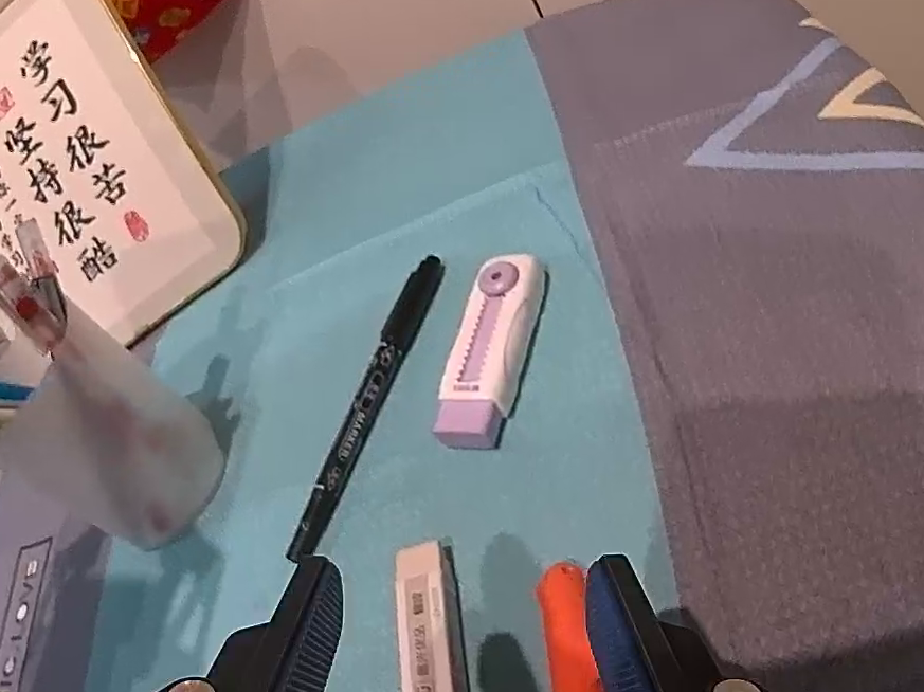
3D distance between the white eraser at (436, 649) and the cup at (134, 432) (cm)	14.8
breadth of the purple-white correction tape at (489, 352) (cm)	2.6
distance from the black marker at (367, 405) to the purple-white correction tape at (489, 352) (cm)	5.5
